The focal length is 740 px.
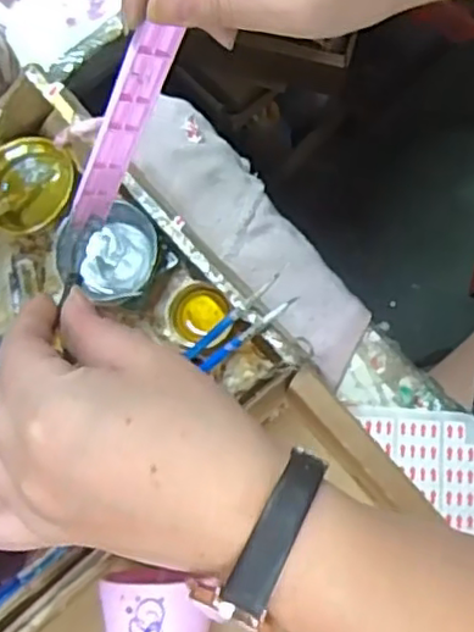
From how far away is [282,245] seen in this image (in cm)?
37.8

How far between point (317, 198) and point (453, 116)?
245 millimetres

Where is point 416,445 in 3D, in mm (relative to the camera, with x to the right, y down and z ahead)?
(87, 62, 359)

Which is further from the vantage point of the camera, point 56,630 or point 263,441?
point 56,630

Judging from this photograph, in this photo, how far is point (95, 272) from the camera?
377 millimetres

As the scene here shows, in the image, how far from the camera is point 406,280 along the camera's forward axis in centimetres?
107.3

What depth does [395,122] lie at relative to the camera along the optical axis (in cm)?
107.8

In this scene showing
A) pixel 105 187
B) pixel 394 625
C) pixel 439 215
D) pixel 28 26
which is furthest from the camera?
pixel 439 215

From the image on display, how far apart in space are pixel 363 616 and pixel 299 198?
87.7cm

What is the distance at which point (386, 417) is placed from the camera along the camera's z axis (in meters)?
0.362

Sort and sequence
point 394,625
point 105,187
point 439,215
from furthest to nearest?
point 439,215 → point 105,187 → point 394,625

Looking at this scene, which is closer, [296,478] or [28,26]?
[296,478]

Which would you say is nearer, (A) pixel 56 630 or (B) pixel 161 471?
(B) pixel 161 471

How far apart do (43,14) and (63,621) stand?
0.311 meters

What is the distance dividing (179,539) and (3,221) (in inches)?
8.13

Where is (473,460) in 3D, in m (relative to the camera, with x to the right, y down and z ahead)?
(0.113, 0.068, 0.354)

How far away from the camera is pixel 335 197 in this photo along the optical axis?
108.1 centimetres

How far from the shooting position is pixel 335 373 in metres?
0.368

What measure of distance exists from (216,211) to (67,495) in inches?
7.18

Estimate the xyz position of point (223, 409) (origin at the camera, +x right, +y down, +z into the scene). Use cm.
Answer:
(-0.4, 3.0, 25.1)

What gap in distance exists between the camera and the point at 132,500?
24.2cm

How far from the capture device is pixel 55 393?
24.2 cm

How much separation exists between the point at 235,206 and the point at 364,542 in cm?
19.6
